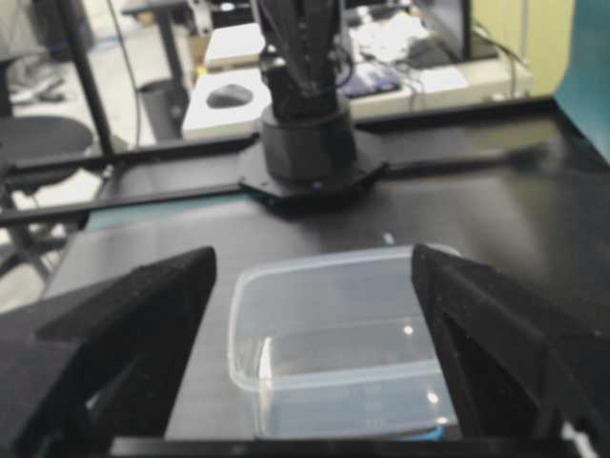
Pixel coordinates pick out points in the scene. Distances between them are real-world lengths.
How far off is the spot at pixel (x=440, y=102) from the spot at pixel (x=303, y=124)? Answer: 461 mm
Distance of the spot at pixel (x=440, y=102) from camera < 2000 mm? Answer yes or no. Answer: yes
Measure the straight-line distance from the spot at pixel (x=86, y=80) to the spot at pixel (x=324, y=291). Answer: 530 mm
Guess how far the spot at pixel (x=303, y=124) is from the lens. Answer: 726 mm
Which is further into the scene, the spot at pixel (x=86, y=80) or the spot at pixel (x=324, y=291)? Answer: the spot at pixel (x=86, y=80)
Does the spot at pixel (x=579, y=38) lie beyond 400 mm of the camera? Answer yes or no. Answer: yes
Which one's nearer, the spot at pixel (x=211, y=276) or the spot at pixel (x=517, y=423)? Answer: the spot at pixel (x=517, y=423)
